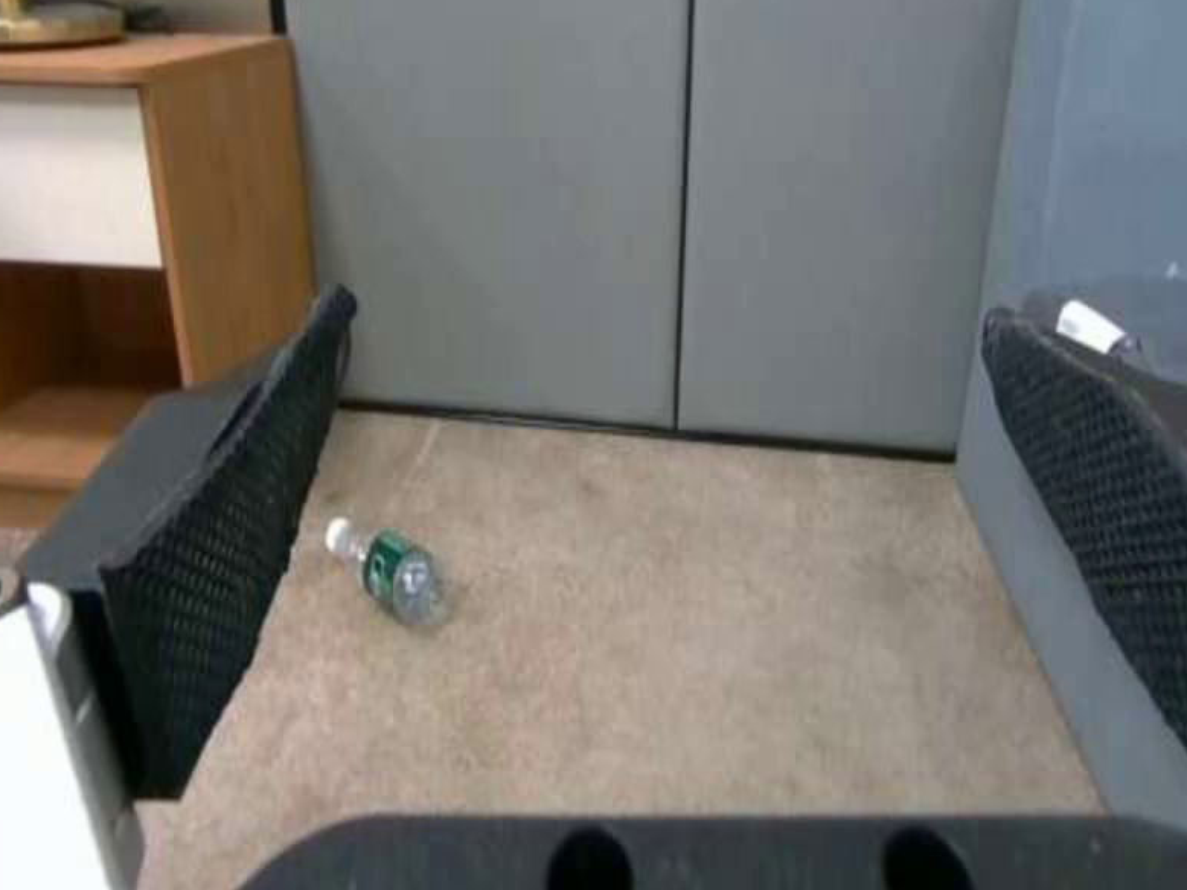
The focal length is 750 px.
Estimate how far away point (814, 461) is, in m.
1.04
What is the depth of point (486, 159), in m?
1.00
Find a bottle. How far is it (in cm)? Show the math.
Position in the image: (392, 572)
Opposite edges: (341, 516), (441, 617)
Size in pixels = sqrt((441 - 341)**2 + (617 - 516)**2) = 142 px
Physical size ~ 15.6 cm
Depth = focal length * physical size / size in pixels = 750 * 15.6 / 142 = 82.4 cm
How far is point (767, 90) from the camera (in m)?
0.93
